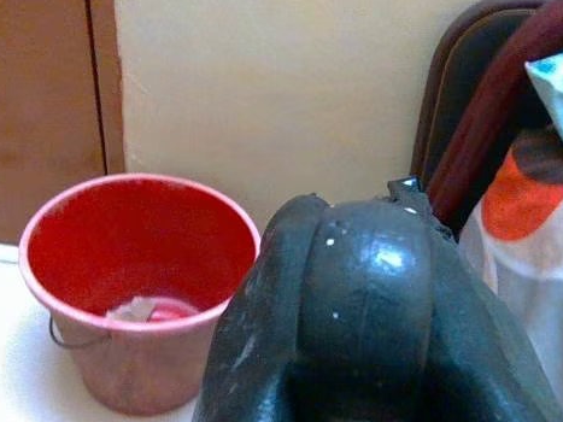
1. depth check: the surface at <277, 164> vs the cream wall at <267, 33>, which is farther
The surface at <277, 164>
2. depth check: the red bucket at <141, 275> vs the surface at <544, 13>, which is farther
The red bucket at <141, 275>
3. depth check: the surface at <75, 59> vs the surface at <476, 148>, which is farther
The surface at <75, 59>
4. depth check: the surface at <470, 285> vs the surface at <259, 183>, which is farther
The surface at <259, 183>
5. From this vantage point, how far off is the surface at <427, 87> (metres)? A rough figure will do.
About 0.60 m
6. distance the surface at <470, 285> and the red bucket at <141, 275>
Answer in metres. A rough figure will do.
About 0.80 m
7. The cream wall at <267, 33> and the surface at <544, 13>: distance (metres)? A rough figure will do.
About 0.32 m
